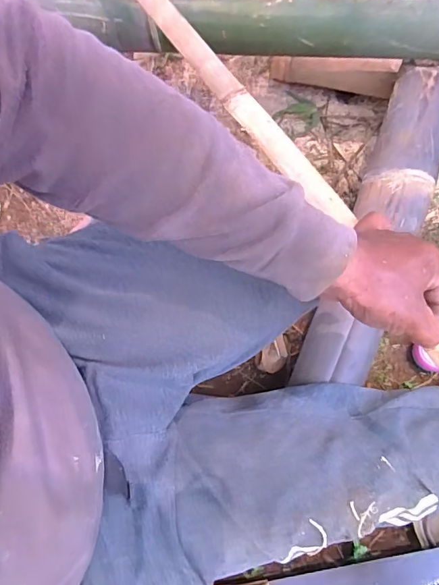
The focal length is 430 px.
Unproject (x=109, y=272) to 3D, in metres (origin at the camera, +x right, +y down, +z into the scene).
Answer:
(-0.095, -0.016, 0.384)

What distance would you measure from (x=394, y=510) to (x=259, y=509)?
0.557 ft

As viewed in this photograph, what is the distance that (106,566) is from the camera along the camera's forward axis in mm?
392

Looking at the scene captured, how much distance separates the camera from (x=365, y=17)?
58.8 cm

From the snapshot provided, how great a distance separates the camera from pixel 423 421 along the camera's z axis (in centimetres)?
52.9

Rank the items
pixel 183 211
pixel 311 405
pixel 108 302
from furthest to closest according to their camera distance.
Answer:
1. pixel 311 405
2. pixel 108 302
3. pixel 183 211

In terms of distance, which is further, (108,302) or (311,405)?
(311,405)

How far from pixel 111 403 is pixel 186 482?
0.113 meters

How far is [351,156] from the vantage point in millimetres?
744

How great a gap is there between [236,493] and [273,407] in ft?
0.379

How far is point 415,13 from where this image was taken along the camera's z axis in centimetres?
58.7

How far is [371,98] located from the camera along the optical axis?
766 mm

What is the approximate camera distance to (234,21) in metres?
0.632

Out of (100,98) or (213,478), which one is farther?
(213,478)

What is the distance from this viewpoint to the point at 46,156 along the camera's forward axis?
0.794 ft

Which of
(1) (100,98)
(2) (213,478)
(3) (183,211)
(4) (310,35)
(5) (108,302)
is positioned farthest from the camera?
(4) (310,35)

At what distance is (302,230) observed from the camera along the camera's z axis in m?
0.277

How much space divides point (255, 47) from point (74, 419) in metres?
0.584

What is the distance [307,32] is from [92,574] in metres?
0.698

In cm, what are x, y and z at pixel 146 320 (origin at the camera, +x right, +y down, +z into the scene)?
(-6.2, 2.6, 37.8)

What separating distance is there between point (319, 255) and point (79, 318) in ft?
0.719

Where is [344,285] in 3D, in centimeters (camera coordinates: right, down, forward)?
(8.8, -0.3, 29.6)

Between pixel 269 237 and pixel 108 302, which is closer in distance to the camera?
pixel 269 237
